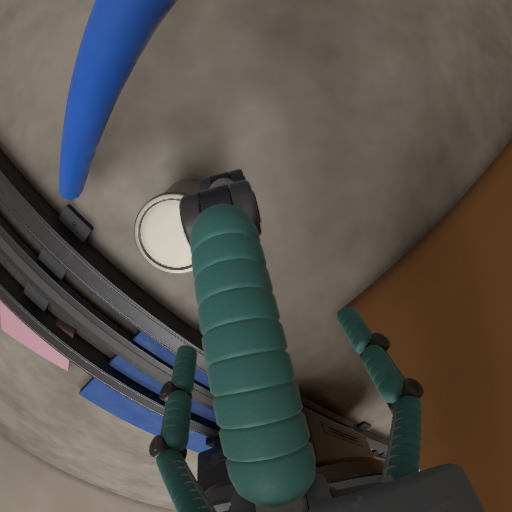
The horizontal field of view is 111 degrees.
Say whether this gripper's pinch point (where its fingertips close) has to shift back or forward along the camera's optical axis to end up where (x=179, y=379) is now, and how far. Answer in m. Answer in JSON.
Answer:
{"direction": "back", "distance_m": 0.020}

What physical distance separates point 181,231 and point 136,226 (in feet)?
0.150

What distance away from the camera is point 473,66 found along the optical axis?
27.8 cm

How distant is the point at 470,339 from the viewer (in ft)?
0.781

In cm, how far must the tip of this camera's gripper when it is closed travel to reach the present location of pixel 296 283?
25.9

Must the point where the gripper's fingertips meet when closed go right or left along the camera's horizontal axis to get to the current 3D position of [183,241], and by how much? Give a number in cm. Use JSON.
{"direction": "left", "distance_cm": 7.1}

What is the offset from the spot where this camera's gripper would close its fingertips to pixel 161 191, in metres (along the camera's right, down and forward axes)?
(-0.131, -0.116, 0.168)

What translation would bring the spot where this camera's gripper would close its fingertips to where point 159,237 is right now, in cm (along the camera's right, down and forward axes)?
(-9.5, -4.5, 7.3)

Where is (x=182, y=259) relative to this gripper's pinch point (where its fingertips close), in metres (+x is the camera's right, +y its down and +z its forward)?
(-0.074, -0.023, 0.085)

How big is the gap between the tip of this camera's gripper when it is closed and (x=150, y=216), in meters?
0.136

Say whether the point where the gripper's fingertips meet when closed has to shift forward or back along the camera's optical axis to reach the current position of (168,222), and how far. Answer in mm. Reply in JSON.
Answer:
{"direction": "forward", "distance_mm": 68}

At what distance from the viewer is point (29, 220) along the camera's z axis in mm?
292

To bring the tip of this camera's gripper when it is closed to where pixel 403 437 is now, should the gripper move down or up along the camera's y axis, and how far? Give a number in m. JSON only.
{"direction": "down", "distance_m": 0.053}

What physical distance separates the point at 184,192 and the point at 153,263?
0.260ft

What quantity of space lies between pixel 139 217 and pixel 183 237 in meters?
0.048

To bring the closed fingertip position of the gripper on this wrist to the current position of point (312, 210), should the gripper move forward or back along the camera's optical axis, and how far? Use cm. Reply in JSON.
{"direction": "forward", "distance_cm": 20.1}

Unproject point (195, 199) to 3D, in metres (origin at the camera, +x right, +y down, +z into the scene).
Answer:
(-0.014, -0.013, 0.060)

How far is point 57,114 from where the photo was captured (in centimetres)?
27.0

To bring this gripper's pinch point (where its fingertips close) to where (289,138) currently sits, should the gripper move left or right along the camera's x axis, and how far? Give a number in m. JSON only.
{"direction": "right", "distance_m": 0.045}

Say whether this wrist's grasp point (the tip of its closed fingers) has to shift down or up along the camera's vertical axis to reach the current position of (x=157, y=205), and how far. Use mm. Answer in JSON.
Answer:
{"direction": "up", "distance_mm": 74}
